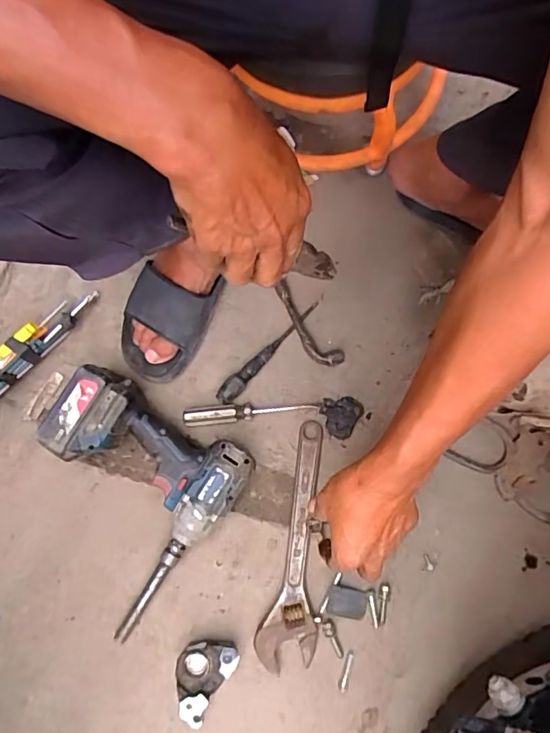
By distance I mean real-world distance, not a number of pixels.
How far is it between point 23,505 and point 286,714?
1.329ft

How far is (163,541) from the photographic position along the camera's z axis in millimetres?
628

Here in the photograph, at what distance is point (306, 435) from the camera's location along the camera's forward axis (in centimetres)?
65.9

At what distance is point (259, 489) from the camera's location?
651 mm

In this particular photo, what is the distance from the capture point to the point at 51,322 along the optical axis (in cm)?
67.1

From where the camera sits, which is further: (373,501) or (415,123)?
(415,123)

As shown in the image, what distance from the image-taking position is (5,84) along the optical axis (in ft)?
0.826

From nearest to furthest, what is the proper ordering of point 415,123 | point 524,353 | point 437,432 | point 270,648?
1. point 524,353
2. point 437,432
3. point 270,648
4. point 415,123

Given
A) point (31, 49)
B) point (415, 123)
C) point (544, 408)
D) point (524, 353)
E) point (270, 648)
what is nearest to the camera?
point (31, 49)

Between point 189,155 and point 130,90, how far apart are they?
0.042m

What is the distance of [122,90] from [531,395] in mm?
378

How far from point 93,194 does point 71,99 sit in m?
0.172

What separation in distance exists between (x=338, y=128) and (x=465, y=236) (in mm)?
255

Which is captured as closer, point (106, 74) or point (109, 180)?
point (106, 74)

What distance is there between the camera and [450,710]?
0.547 m

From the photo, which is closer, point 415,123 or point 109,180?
point 109,180

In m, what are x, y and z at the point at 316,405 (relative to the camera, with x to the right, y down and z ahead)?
(0.055, 0.051, 0.670)

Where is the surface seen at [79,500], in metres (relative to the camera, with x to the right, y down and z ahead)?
(-0.251, 0.172, 0.645)

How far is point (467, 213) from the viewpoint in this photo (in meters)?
0.678

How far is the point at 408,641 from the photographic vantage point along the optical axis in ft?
1.986

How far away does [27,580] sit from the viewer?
24.49 inches

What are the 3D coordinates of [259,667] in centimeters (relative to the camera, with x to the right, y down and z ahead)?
(-1.8, 34.7, 59.0)

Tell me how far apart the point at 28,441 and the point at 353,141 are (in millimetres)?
641
